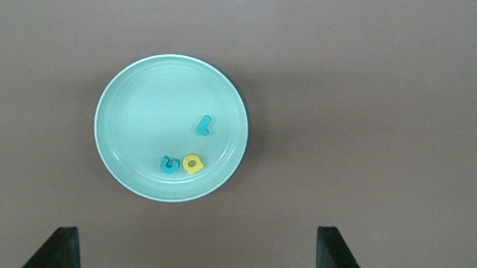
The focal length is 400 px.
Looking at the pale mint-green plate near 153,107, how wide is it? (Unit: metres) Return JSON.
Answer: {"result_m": 0.197}
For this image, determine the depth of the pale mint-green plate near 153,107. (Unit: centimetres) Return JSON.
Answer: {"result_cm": 53.6}
